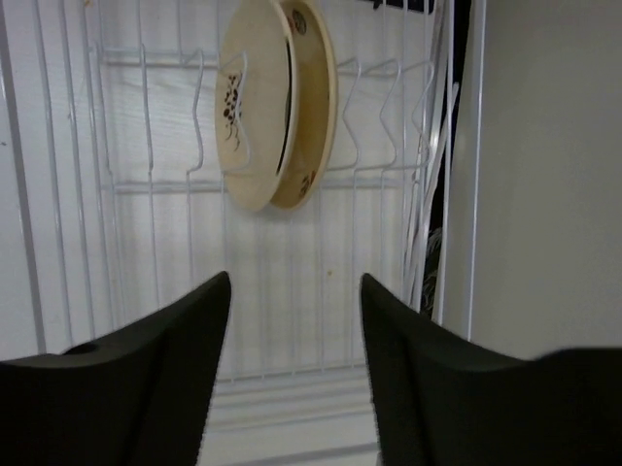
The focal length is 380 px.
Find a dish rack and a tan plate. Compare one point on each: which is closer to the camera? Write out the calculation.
Dish rack: at (130, 220), depth ~ 34.6 cm
Tan plate: at (259, 33), depth ~ 25.2 cm
Compare the depths: 25.2 < 34.6
Closer: tan plate
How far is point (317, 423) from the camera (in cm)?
41.4
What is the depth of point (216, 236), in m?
0.36
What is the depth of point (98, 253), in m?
0.34
